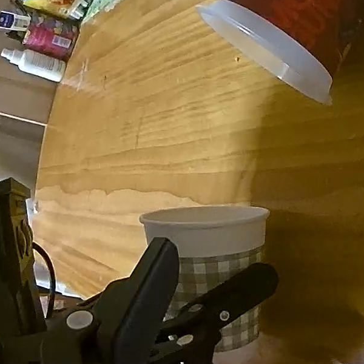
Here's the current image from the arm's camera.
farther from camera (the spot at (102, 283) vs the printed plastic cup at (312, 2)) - the spot at (102, 283)
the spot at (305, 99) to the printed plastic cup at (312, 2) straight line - 8.0 centimetres
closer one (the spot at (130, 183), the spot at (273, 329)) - the spot at (273, 329)
